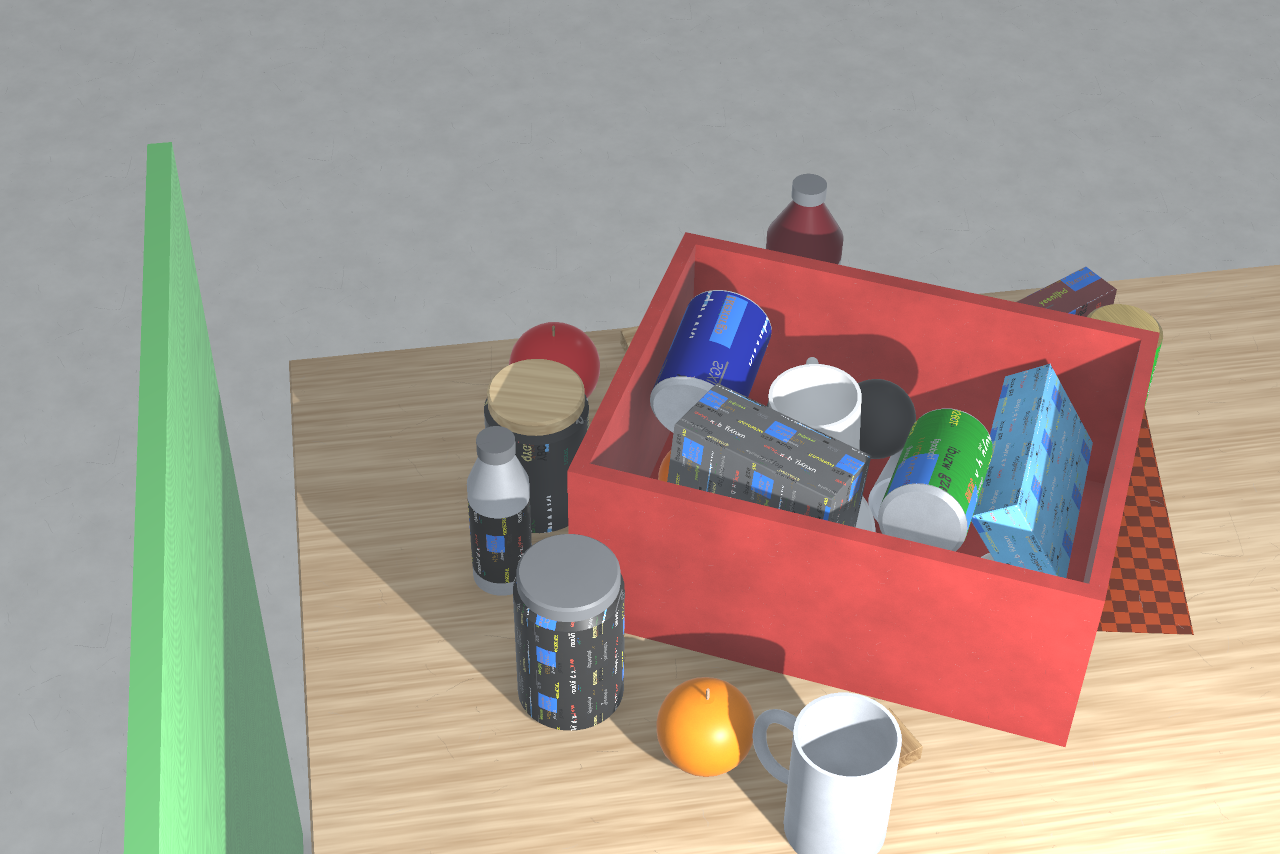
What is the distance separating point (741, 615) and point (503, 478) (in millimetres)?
212

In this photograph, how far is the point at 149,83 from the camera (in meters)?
3.430

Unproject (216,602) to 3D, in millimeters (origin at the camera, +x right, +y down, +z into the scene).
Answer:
(-346, 144, 1607)

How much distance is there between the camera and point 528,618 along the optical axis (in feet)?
4.664

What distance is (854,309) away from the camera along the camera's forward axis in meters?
1.650

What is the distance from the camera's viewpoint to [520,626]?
1440 millimetres

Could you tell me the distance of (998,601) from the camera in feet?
4.632

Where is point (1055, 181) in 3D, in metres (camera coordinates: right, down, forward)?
(0.689, -0.407, 3.259)

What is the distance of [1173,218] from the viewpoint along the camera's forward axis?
3192mm

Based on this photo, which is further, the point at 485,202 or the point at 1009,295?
the point at 485,202

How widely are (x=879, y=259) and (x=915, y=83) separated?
1.637ft

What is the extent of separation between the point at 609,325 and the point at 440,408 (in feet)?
4.089

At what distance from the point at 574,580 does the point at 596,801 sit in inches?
6.73

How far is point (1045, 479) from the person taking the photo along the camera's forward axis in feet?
5.040

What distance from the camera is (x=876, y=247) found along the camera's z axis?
3.129 meters

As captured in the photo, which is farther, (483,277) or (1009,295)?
(483,277)

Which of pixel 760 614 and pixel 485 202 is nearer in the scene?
pixel 760 614
